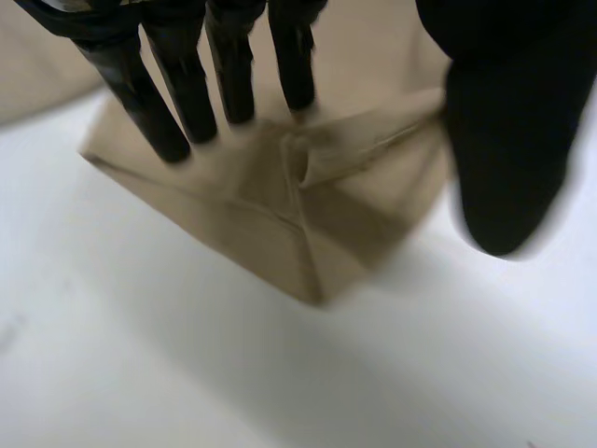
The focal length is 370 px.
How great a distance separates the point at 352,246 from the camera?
0.243m

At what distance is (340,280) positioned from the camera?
0.780 feet

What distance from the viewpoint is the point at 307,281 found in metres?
0.239

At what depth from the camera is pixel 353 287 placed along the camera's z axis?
9.28 inches

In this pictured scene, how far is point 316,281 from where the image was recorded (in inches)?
9.39

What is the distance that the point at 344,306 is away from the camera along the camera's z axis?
0.232m

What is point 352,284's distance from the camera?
23.6 centimetres

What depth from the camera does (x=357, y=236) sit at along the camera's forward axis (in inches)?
9.63

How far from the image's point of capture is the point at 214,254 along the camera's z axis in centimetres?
25.1
